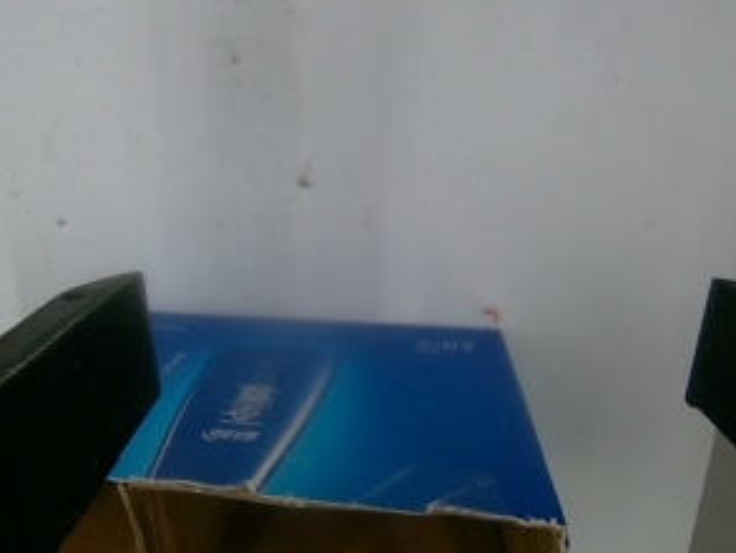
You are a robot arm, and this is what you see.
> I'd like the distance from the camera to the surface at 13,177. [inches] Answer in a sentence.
Measured from the camera, the surface at 13,177 is 12.8 inches away.
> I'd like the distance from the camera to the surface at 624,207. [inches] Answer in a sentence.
Measured from the camera, the surface at 624,207 is 11.8 inches away.
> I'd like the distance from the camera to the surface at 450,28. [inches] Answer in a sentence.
Measured from the camera, the surface at 450,28 is 11.0 inches away.
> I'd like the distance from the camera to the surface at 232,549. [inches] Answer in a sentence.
Measured from the camera, the surface at 232,549 is 11.0 inches away.
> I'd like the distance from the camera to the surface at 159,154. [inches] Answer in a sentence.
Measured from the camera, the surface at 159,154 is 12.3 inches away.
